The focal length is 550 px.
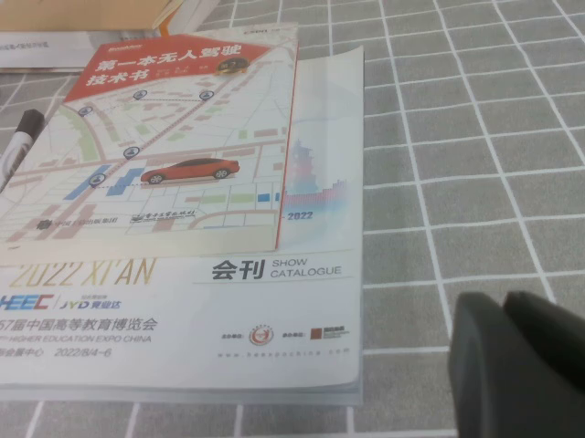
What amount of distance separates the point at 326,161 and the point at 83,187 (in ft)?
0.48

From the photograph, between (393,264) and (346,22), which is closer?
(393,264)

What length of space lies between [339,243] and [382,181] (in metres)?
0.07

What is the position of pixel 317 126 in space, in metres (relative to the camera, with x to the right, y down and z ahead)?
(0.021, -0.064, 0.358)

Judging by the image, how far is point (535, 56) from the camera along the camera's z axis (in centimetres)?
40.6

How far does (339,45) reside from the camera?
465mm

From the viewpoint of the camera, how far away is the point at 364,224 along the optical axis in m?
0.30

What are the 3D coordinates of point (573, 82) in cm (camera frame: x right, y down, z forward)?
(19.5, -9.7, 37.6)

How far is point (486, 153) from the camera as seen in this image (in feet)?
1.10

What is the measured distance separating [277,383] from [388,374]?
4.8 cm

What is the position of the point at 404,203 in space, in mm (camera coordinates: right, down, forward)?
(68, -12, 314)

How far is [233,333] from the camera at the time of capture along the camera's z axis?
248 millimetres

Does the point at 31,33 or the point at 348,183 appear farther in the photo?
the point at 31,33

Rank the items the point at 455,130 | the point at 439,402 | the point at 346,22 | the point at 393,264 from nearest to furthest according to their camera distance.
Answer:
the point at 439,402, the point at 393,264, the point at 455,130, the point at 346,22

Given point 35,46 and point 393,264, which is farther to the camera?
point 35,46

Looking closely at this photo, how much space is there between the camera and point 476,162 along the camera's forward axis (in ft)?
1.09

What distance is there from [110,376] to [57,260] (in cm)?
8.0

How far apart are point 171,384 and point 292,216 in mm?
109

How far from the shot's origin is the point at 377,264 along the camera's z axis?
0.28m

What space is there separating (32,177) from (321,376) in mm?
228

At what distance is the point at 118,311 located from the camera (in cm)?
26.6

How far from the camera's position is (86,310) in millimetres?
269

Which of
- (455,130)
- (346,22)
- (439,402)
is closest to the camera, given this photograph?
(439,402)
